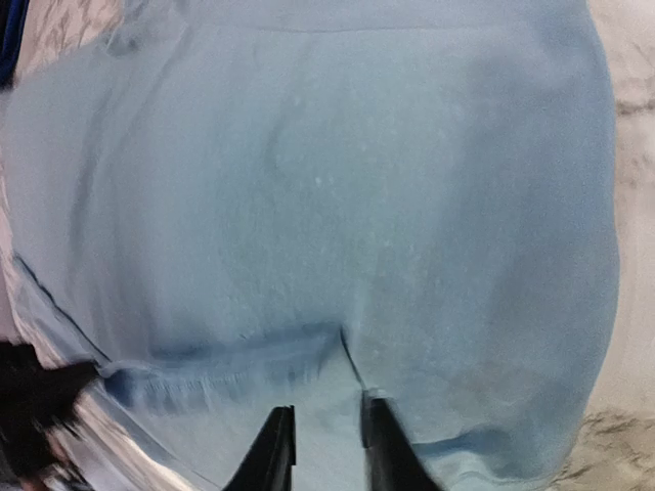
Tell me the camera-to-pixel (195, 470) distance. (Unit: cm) 25.6 centimetres
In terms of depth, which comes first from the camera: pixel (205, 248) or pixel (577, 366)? pixel (577, 366)
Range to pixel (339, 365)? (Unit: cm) 14.8 centimetres
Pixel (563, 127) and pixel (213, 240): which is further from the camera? pixel (213, 240)
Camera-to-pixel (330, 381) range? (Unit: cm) 15.1 centimetres
